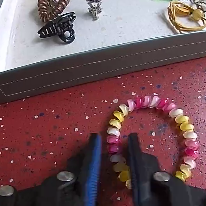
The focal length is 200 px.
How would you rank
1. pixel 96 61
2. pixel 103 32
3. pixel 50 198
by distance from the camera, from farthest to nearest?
pixel 103 32
pixel 96 61
pixel 50 198

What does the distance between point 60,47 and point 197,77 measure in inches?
5.16

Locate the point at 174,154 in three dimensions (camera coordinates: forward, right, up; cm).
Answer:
(12.6, 4.9, -3.6)

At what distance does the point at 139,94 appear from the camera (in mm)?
152

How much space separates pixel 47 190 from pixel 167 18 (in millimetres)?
202

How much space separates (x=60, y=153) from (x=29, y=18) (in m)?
0.172

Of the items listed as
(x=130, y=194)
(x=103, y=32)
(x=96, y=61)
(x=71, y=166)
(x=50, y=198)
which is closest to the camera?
(x=50, y=198)

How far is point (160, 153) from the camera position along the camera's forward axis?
0.416ft

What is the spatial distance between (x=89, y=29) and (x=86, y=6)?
0.159ft

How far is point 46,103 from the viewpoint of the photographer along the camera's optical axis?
6.05 inches

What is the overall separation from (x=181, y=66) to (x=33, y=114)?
13.4 cm

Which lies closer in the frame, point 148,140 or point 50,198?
point 50,198

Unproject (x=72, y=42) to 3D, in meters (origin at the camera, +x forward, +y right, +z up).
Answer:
(0.183, -0.030, 0.058)

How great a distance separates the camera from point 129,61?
0.484ft

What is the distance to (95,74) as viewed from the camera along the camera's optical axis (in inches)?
5.98

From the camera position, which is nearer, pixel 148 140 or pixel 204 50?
pixel 148 140

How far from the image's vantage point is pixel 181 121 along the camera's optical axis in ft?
0.429

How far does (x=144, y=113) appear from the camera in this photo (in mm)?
143

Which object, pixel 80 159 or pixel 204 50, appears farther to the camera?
pixel 204 50

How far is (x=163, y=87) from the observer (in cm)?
15.4

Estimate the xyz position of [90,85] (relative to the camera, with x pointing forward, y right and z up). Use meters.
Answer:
(0.159, -0.010, 0.014)

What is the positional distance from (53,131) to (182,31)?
153mm

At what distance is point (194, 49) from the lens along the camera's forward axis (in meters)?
0.154
